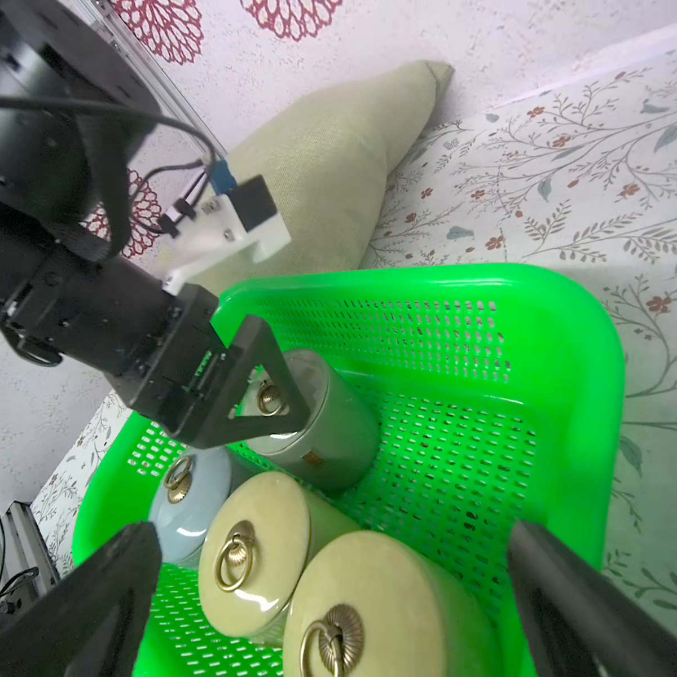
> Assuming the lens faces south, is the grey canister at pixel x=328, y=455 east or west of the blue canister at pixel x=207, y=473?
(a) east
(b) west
b
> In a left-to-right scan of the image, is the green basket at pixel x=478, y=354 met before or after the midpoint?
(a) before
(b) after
b
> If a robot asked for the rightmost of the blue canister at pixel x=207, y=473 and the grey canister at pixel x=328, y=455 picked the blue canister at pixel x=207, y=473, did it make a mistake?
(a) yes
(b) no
a
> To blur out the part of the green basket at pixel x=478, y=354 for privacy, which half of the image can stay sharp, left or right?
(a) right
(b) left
b
